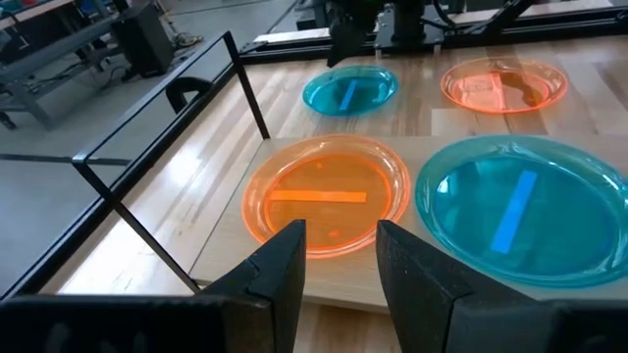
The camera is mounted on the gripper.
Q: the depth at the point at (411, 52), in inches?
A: 24.6 in.
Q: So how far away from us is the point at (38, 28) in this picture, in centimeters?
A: 331.1 cm.
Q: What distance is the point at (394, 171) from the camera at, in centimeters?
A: 31.1 cm.
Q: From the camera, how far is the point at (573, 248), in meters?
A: 0.233 m.
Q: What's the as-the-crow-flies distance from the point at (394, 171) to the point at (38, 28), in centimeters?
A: 452.1 cm.
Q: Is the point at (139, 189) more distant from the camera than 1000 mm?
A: Nope.
